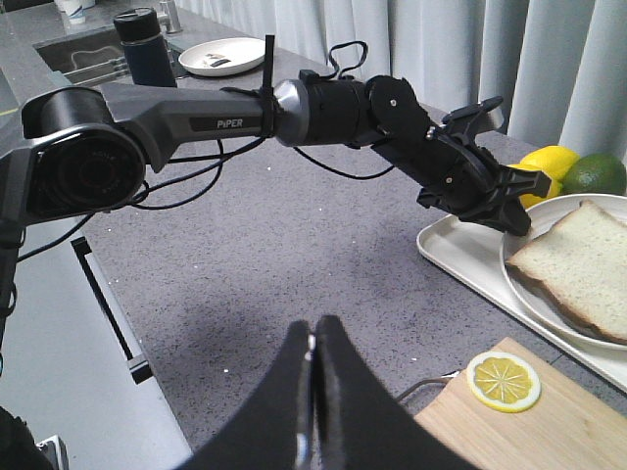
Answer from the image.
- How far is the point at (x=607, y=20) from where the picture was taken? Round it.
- 0.59 m
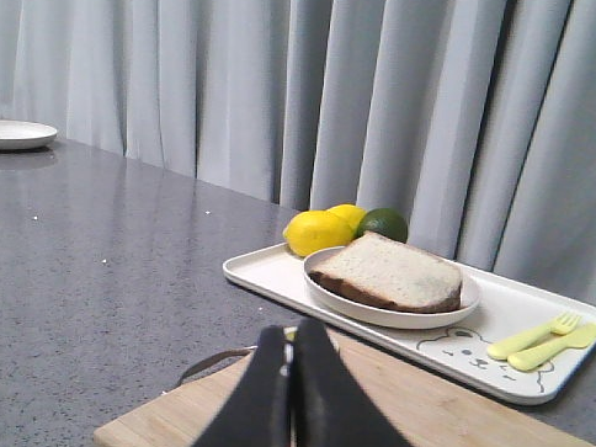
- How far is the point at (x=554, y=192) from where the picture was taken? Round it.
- 0.78 m
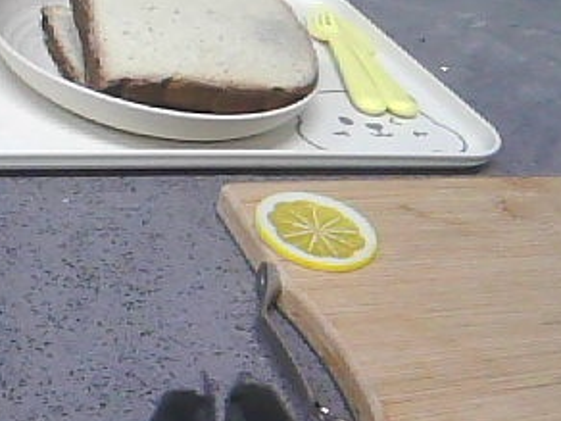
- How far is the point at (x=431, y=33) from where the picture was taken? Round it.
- 0.77 m
